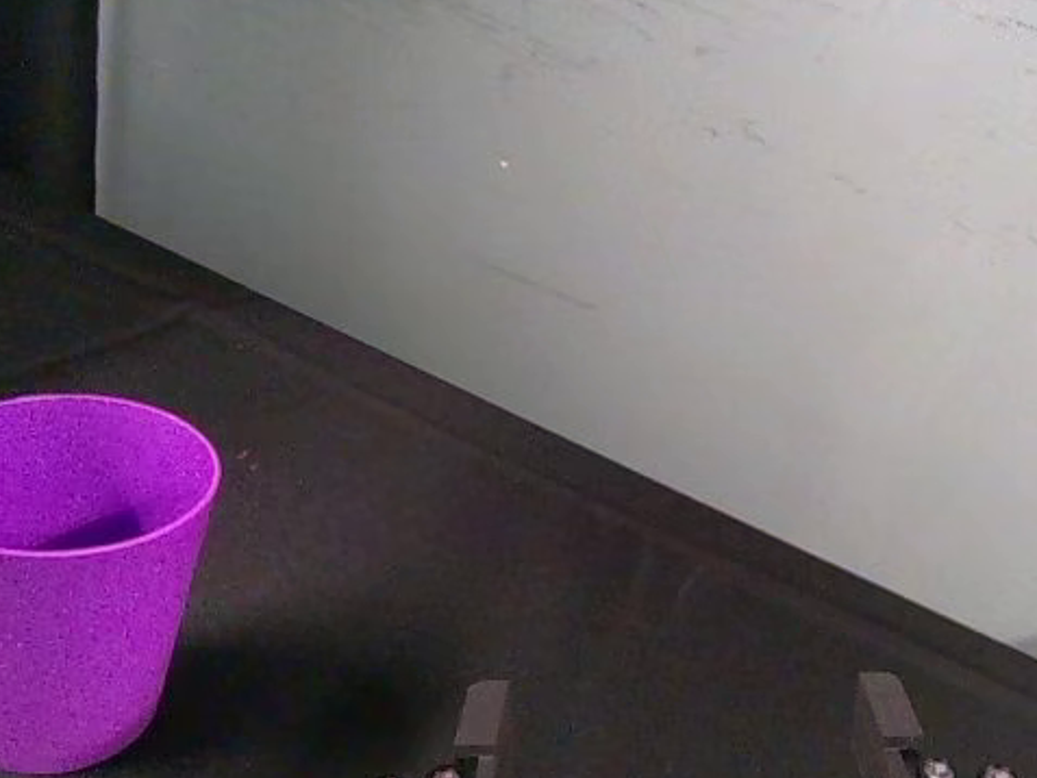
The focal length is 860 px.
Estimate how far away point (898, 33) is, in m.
0.599
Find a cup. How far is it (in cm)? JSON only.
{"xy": [64, 587], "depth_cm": 19.4}
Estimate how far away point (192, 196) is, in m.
0.841
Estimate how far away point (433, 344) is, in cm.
81.2
